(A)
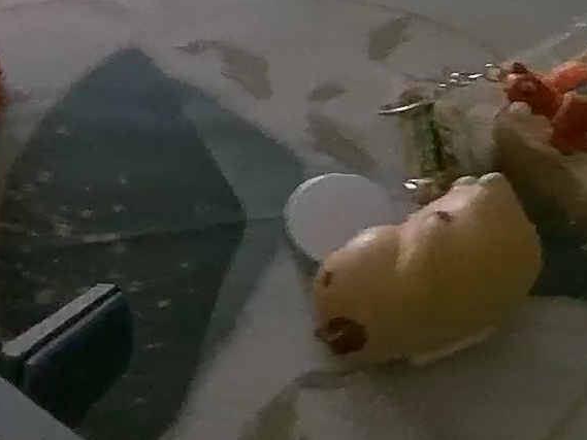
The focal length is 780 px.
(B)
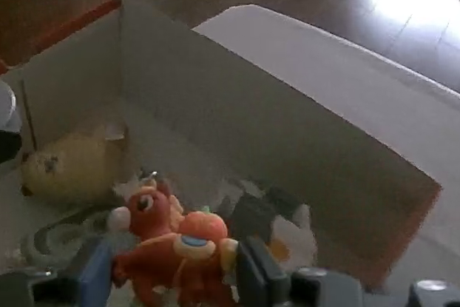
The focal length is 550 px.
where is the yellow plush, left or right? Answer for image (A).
Right

